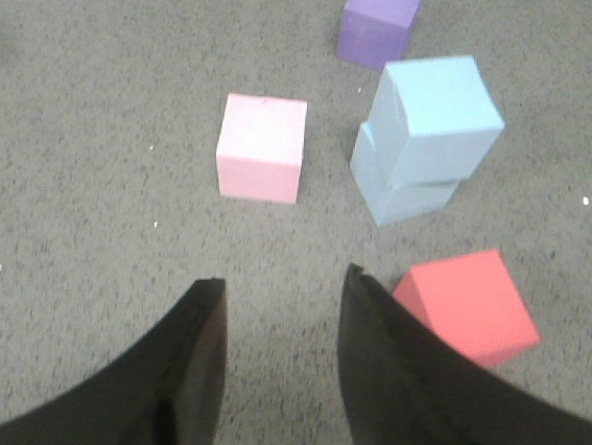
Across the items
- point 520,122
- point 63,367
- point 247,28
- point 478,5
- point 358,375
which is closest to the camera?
point 358,375

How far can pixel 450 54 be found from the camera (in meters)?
0.507

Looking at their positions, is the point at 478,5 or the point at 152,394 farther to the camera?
the point at 478,5

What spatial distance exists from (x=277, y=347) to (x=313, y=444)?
0.064 m

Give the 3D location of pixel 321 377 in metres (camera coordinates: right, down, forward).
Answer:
(0.017, 0.105, 0.356)

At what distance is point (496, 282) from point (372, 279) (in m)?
0.239

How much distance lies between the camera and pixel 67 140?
0.432m

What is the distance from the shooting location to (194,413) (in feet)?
0.289

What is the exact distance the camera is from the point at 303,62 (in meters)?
0.490

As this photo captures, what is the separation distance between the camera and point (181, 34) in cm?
49.8

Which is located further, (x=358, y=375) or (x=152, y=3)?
(x=152, y=3)

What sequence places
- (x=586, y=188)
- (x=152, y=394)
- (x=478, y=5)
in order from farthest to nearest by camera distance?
1. (x=478, y=5)
2. (x=586, y=188)
3. (x=152, y=394)

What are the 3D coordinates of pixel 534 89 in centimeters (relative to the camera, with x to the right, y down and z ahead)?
(22.7, -12.7, 49.2)

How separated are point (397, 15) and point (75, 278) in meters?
0.341

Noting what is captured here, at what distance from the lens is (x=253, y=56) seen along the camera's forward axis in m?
0.490

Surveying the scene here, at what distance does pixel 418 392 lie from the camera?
75 mm

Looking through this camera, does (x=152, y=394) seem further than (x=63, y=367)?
No

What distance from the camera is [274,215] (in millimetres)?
410

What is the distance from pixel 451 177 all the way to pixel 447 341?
11.4cm

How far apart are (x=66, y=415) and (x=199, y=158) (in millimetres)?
378

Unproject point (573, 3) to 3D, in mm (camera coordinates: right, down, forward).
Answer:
(300, -237, 553)

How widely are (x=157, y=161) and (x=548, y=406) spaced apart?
395 millimetres

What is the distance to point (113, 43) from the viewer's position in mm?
487
